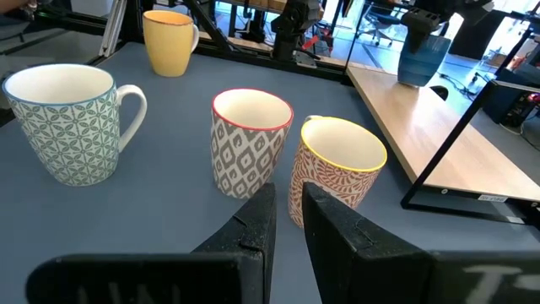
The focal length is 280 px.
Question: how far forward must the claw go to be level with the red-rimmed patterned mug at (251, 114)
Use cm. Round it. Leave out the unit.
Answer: 20

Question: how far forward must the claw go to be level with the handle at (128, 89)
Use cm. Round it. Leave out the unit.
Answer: 18

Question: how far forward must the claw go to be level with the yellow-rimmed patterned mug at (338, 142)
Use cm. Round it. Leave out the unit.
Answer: 17

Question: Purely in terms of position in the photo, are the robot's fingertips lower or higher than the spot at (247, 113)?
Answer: Lower.

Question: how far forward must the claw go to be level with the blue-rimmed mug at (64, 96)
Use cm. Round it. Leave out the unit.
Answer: 18

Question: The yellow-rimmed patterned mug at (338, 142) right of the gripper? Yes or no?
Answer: Yes.

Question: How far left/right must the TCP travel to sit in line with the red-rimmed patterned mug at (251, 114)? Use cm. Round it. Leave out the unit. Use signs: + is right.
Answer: -3

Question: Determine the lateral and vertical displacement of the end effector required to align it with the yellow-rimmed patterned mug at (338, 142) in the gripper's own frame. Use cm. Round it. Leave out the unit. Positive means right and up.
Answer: (6, -3)

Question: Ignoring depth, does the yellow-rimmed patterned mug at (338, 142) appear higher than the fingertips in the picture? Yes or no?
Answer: Yes.

